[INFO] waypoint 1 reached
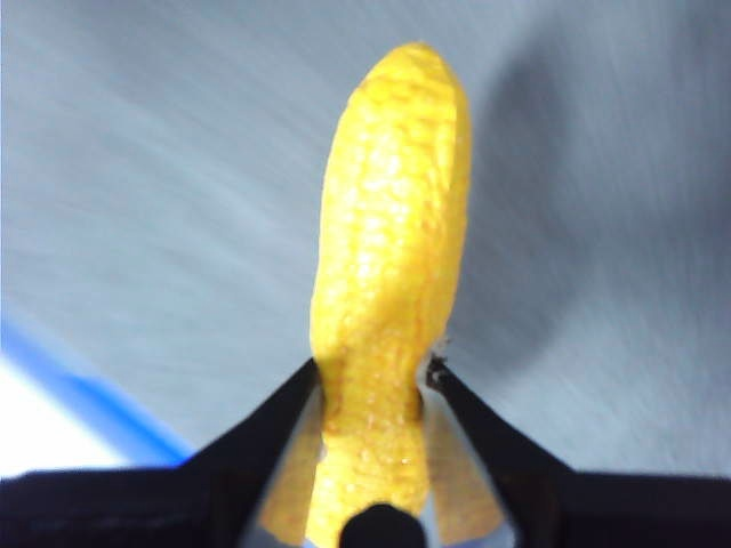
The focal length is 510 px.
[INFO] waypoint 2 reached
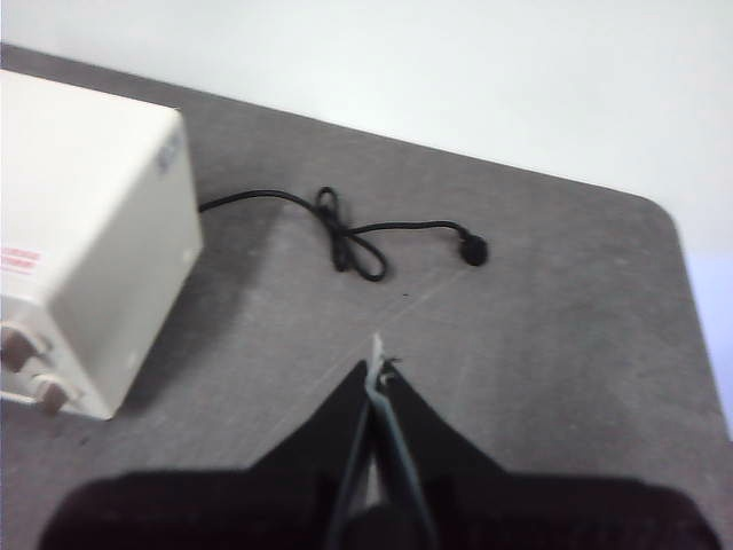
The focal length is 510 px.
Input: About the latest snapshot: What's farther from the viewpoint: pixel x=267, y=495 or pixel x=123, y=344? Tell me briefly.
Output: Seen from the camera, of pixel x=267, y=495 and pixel x=123, y=344 the further one is pixel x=123, y=344.
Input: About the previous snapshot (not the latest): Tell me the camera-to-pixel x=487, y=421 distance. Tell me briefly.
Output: The distance from the camera to pixel x=487, y=421 is 9.6 cm.
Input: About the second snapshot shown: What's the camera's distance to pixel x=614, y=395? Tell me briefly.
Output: In camera coordinates, pixel x=614, y=395 has a depth of 55.6 cm.
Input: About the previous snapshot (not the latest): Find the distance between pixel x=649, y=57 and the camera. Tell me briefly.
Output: Pixel x=649, y=57 sits 18.2 cm from the camera.
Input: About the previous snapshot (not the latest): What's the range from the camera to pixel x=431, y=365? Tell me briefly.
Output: The distance from the camera to pixel x=431, y=365 is 11.9 cm.
